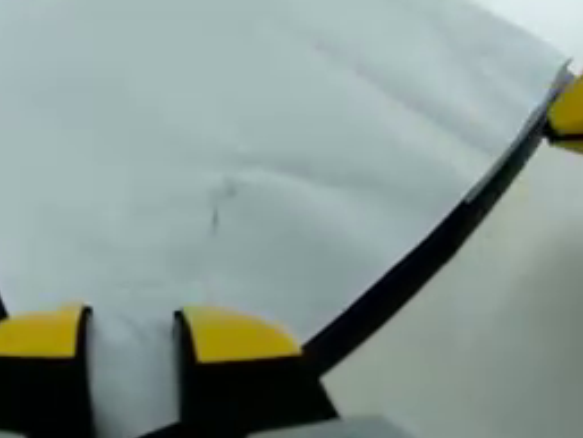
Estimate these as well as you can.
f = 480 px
Prompt: Is the point at x=309, y=416 at less than 0.2 m from the camera?
1. No 2. Yes
Response: 2

Prompt: More than 0.085 m between the camera and the point at x=275, y=246?
1. No 2. Yes
Response: 2

Prompt: Could you check which is nearer to the camera, the point at x=293, y=114 or the point at x=119, y=402?
1. the point at x=119, y=402 2. the point at x=293, y=114
Response: 1

Prompt: Give the depth of the point at x=293, y=216 relative to the camera.
1. 0.163 m 2. 0.090 m 3. 0.028 m 4. 0.050 m
Response: 1

